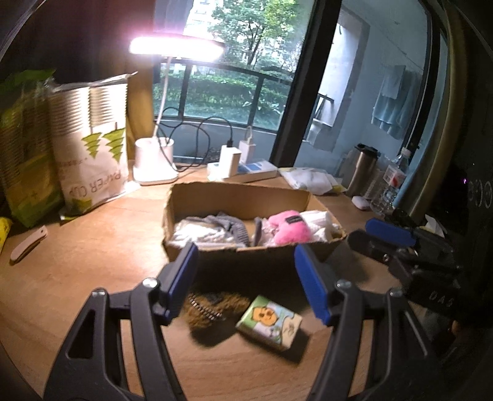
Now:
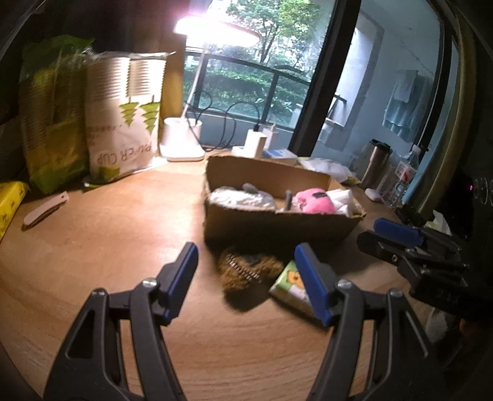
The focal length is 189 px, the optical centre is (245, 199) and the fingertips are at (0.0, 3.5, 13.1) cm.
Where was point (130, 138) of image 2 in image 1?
[97, 169]
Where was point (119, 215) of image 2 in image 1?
[92, 250]
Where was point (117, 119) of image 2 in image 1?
[81, 153]
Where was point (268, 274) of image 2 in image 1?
[233, 311]
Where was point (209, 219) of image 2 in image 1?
[170, 257]
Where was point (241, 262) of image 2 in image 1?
[203, 302]
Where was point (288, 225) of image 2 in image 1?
[254, 259]
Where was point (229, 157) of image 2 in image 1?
[195, 183]
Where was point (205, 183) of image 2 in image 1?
[164, 219]
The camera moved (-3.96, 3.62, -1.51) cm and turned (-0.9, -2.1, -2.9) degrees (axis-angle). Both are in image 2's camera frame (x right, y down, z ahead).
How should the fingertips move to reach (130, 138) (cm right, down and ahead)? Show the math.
In image 1: (97, 169)
Lens distortion: too large to triangulate
Estimated depth ≈ 25.8 cm
Right of the camera ≈ -18.9 cm
Down from the camera ≈ -10.1 cm
Offset = (right, down, depth) − fingertips = (-18.9, -10.1, 25.8) − (0.0, 3.5, 13.1) = (-18.9, -13.6, 12.7) cm
Between the fingers? no
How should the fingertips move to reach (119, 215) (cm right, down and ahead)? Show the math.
In image 1: (92, 250)
Lens distortion: too large to triangulate
Estimated depth ≈ 22.5 cm
Right of the camera ≈ -17.9 cm
Down from the camera ≈ 2.4 cm
Offset = (right, down, depth) − fingertips = (-17.9, 2.4, 22.5) − (0.0, 3.5, 13.1) = (-17.9, -1.1, 9.4) cm
Between the fingers? no
